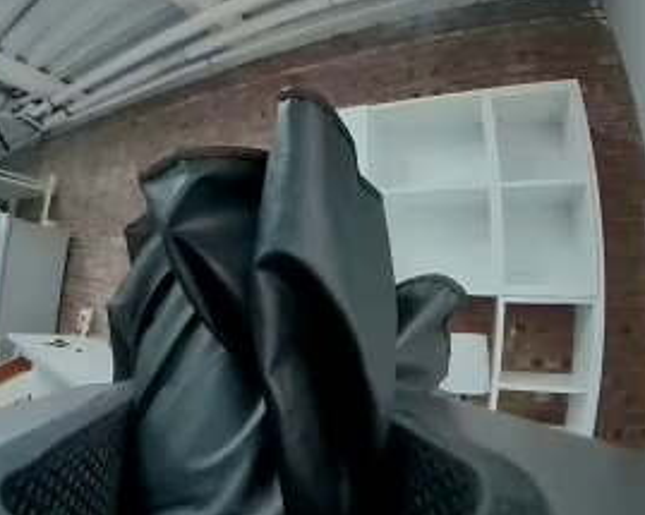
1. When you look at this picture and think about how far things are from the camera, which would you say is nearer, the spot at (65, 46) or the spot at (224, 29)? Answer in JSON.
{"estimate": "spot at (224, 29)"}
2. Of the spot at (20, 281) and the spot at (142, 420), which has the smaller depth? Answer in JSON.
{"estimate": "spot at (142, 420)"}
3. What's the distance between the spot at (224, 29) and the spot at (5, 312)? Use m. Answer in JSON.
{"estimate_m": 2.36}
4. Measure the straight-line distance from the spot at (392, 190) to the spot at (267, 46). Use m. Answer in JSON.
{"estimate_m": 1.16}
5. Estimate depth: the spot at (267, 46). Use m. Answer in JSON.
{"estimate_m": 1.73}
6. Is the gap between the camera and the spot at (392, 190) smaller than 0.5 m? Answer in JSON.
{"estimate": false}
7. Give me the depth of the spot at (5, 312). Use m. Answer in JSON.
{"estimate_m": 1.93}
8. How much is the distance from the spot at (20, 281) to the spot at (65, 46)? Use m. Answer in JSON.
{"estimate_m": 1.83}
